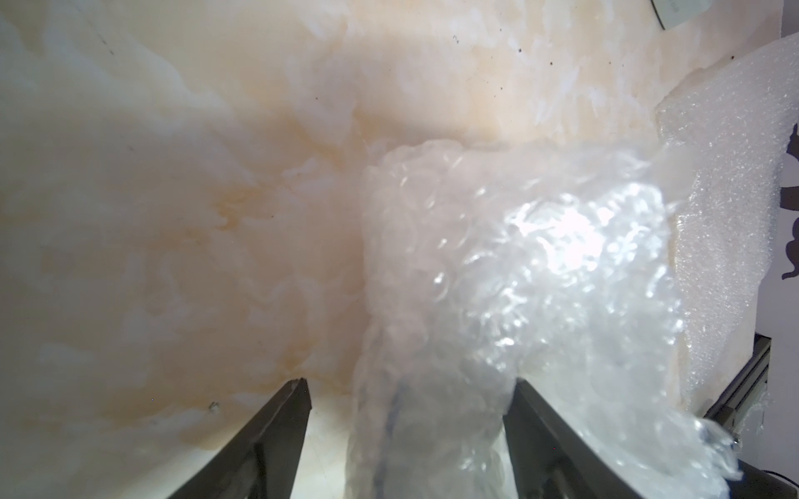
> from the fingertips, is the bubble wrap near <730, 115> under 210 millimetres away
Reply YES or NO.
NO
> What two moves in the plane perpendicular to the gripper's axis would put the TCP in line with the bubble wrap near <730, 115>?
right: 347 millimetres, up: 67 millimetres
